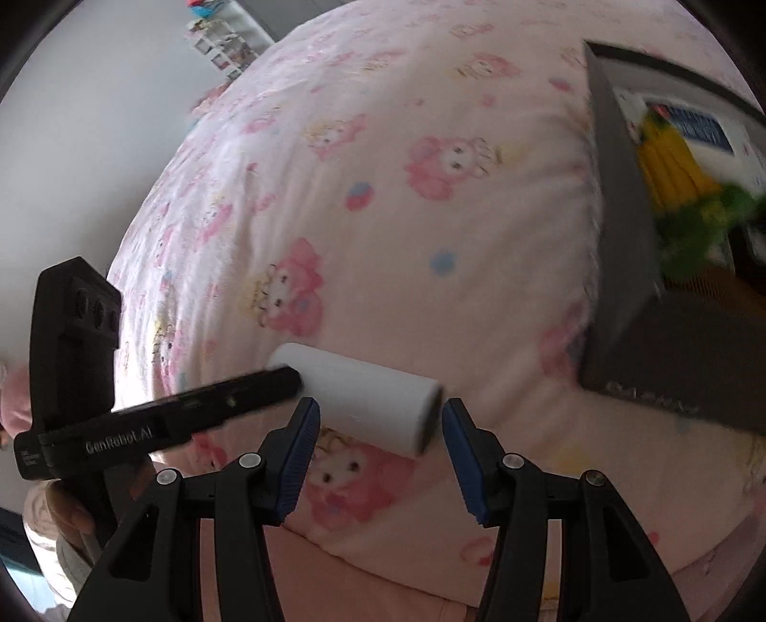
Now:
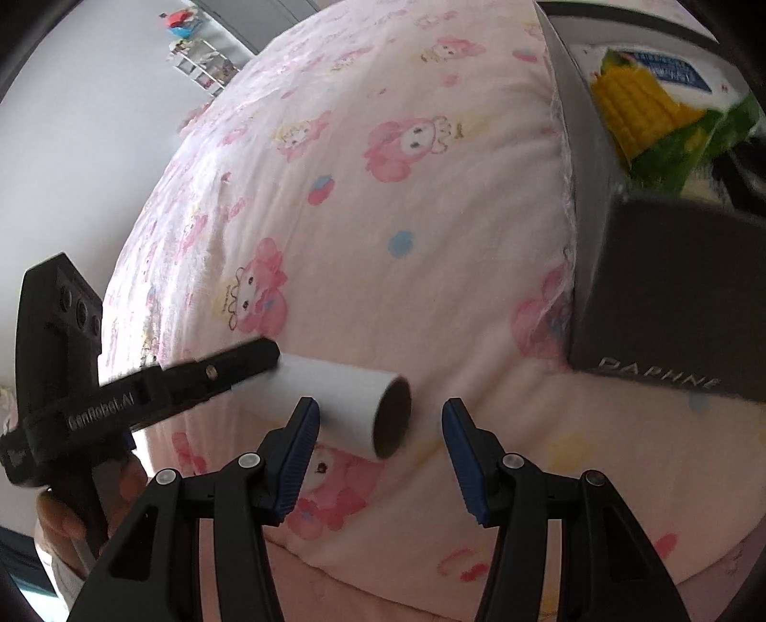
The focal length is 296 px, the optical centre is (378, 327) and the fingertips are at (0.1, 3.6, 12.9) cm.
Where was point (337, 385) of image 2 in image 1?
[372, 388]
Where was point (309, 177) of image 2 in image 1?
[346, 181]
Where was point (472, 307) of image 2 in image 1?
[504, 330]
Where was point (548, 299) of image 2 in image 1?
[569, 329]
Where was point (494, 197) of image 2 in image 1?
[529, 229]
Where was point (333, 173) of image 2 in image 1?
[371, 181]
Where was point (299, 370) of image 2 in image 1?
[336, 370]
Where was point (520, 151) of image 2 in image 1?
[553, 186]
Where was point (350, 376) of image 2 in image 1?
[386, 380]
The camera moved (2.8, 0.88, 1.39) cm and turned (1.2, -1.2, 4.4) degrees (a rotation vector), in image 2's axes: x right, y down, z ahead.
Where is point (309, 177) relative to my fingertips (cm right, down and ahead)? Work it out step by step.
Same point in image 1: (346, 181)
Lens distortion: too large to triangulate
Depth ≈ 23.9 cm
Right of the camera ≈ -6.3 cm
Down from the camera ≈ -13.7 cm
From the fingertips = (right, down, depth) - fingertips = (-6.3, -13.7, 23.9) - (0.1, 3.6, 12.9) = (-6.4, -17.3, 11.0) cm
Between the fingers? no
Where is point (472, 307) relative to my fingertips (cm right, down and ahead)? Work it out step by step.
Same point in image 1: (504, 330)
Lens distortion: too large to triangulate
Depth ≈ 14.1 cm
Right of the camera = (x - centre x) × depth / focal length = (472 - 378) × 14.1 / 296 = 4.5 cm
Down from the camera = (y - centre y) × depth / focal length = (307 - 327) × 14.1 / 296 = -1.0 cm
From the fingertips = (right, down, depth) - fingertips = (4.5, -1.0, 14.1) - (0.1, 3.6, 12.9) = (4.4, -4.6, 1.2) cm
Between the fingers? no
